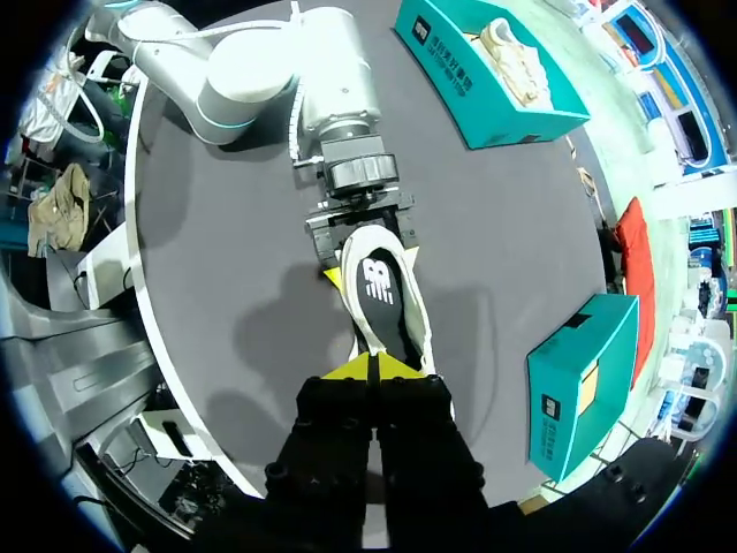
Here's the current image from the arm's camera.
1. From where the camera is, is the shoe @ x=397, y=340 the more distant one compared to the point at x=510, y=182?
No.
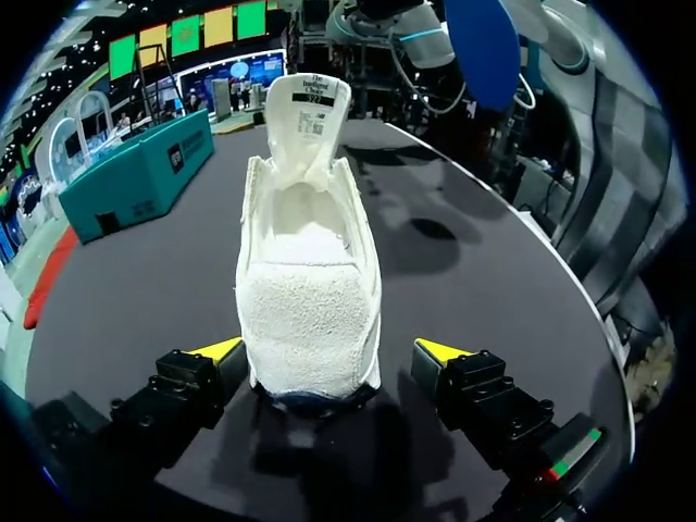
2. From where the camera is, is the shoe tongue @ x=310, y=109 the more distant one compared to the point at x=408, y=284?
No.
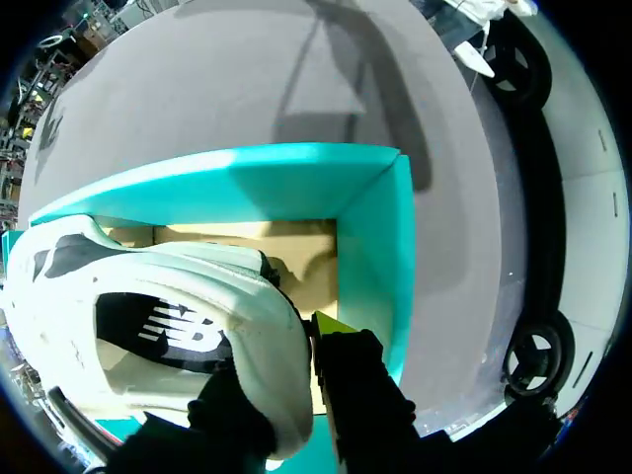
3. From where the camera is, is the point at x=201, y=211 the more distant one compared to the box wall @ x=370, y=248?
Yes.
